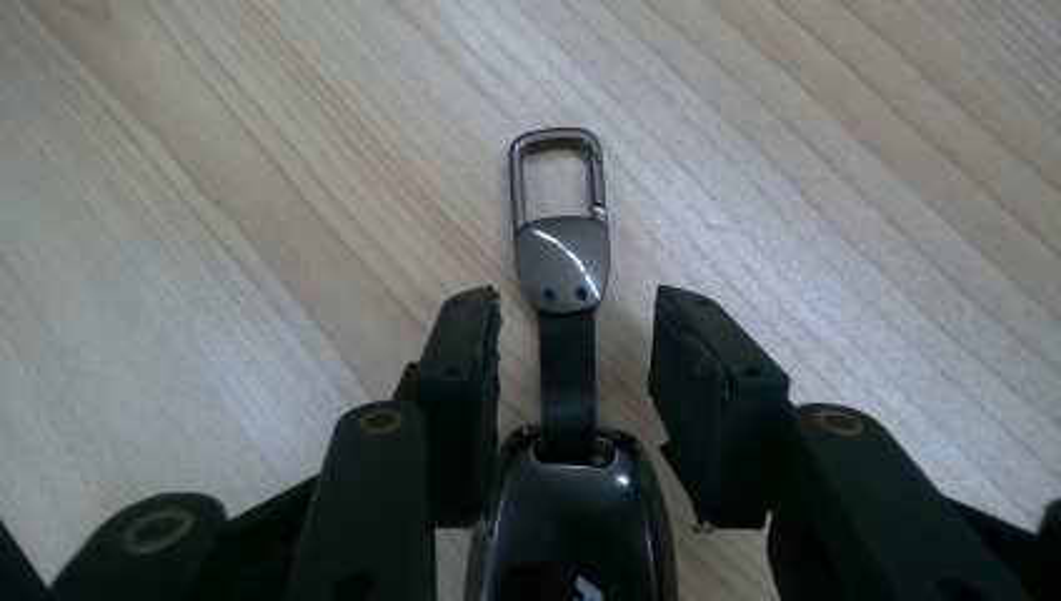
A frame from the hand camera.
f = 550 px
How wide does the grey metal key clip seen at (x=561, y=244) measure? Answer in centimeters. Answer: 2.1
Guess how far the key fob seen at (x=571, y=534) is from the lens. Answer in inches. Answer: 4.0
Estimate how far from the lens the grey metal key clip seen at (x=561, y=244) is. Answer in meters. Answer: 0.117
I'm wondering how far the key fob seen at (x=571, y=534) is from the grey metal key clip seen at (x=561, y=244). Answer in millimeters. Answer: 58
